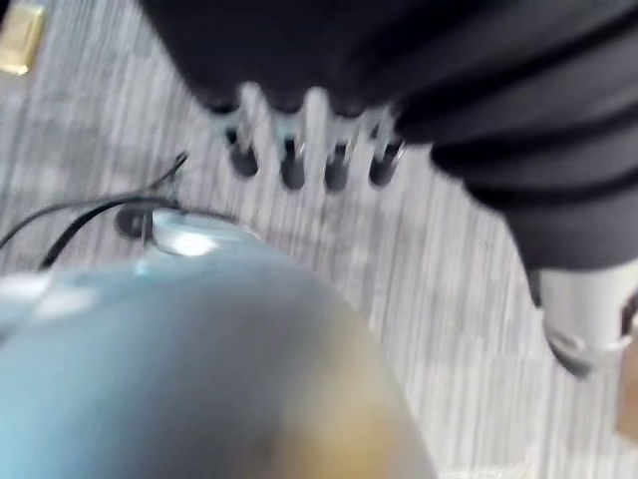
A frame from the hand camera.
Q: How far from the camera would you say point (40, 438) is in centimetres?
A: Depth: 15.8 centimeters.
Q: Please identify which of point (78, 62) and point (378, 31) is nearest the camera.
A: Point (378, 31), it seems.
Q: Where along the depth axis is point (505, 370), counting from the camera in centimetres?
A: About 75.4 centimeters.
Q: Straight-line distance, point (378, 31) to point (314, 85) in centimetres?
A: Looks like 2.0 centimeters.
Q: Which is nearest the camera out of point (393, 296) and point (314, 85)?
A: Point (314, 85) is nearer the lens.
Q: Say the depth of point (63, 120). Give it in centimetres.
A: Maybe 55.2 centimeters.
